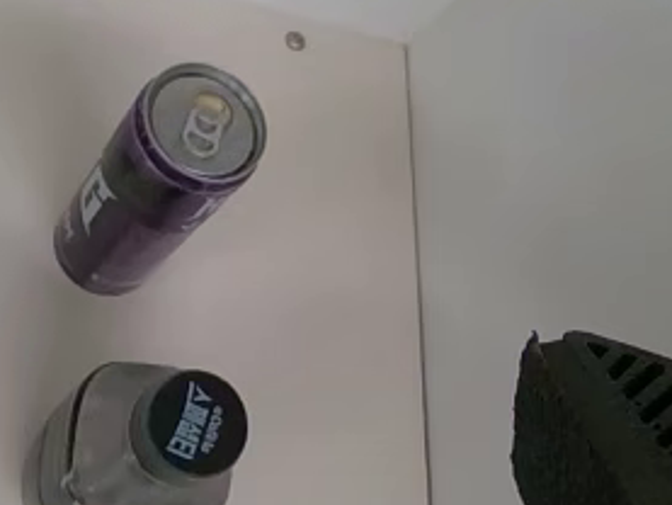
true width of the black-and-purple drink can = 0.05 metres
